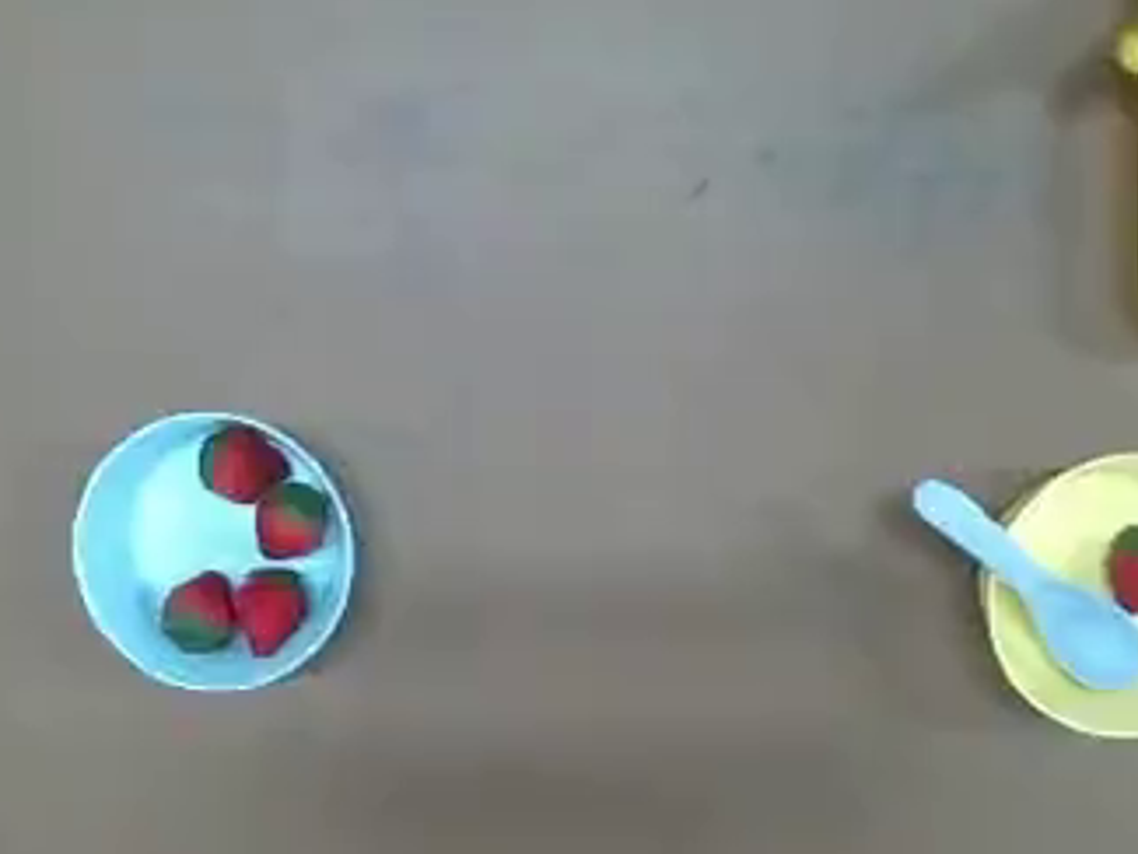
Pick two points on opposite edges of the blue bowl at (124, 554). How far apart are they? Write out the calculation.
Physical size ≈ 11.9 cm
Edges: (215, 414), (215, 691)
Apparent size = 691 - 414 = 277 px
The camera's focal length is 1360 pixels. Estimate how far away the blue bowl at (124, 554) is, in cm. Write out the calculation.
Distance = focal length · physical size / apparent size = 1360 · 11.9 / 277 = 58.4 cm
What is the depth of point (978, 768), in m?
0.614
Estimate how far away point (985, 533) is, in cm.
55.7
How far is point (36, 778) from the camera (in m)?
0.640
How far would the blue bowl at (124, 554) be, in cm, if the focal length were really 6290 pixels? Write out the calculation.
Distance = focal length · physical size / apparent size = 6290 · 11.9 / 277 = 270.2 cm
